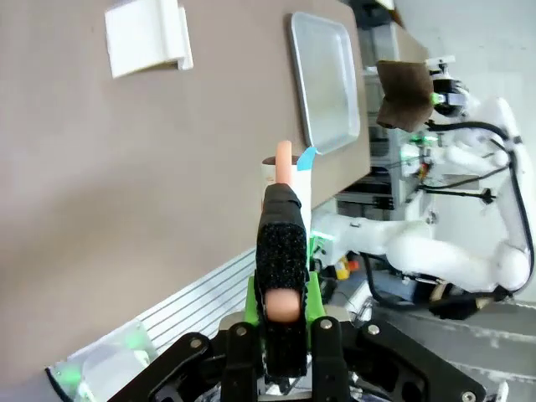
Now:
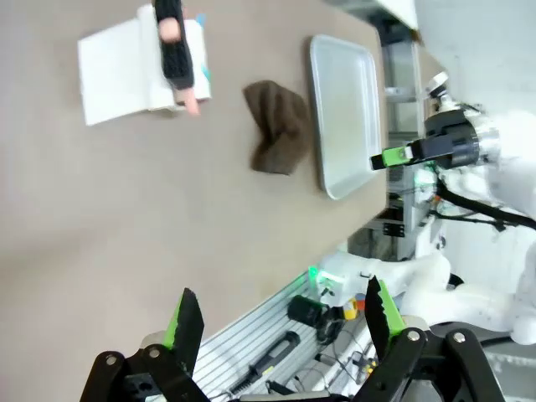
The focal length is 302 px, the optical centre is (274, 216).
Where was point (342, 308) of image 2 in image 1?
[334, 267]
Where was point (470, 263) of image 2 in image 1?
[461, 236]
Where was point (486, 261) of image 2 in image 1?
[477, 236]
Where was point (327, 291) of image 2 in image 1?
[319, 249]
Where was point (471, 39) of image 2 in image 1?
[452, 20]
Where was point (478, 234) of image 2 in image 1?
[467, 208]
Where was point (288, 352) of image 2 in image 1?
hidden
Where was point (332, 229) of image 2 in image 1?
[319, 182]
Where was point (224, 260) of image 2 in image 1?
[223, 199]
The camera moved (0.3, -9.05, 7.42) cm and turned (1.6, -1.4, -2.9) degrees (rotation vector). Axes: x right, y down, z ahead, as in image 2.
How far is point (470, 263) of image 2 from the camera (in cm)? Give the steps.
Match in image 1: (461, 236)
Lens distortion: too large to triangulate
Estimated depth ~ 352.1 cm
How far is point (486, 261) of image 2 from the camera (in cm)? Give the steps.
Match in image 1: (477, 236)
Lens distortion: too large to triangulate
Estimated depth ~ 335.4 cm
